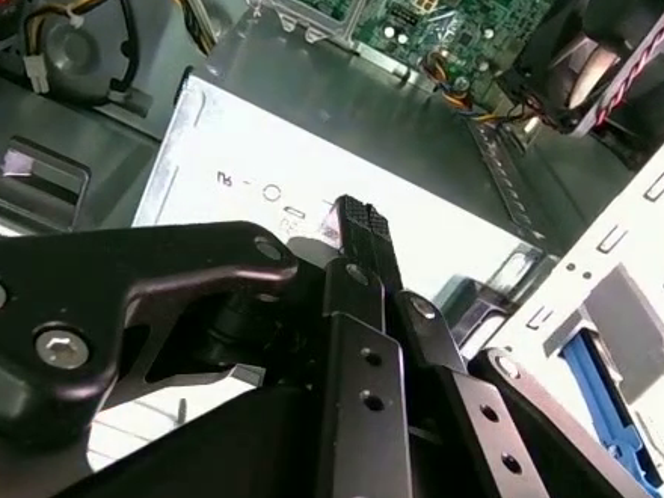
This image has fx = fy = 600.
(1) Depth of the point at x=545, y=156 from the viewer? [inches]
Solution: Roughly 11.3 inches from the viewpoint.
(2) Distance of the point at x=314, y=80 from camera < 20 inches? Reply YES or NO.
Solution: YES
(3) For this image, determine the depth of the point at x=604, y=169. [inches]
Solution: Roughly 8.9 inches from the viewpoint.
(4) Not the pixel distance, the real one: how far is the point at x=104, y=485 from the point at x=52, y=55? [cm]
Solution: Just about 32.8 centimeters.
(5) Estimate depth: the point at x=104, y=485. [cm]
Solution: The camera is 6.3 centimeters from the point at x=104, y=485.
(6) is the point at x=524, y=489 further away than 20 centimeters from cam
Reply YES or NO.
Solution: NO
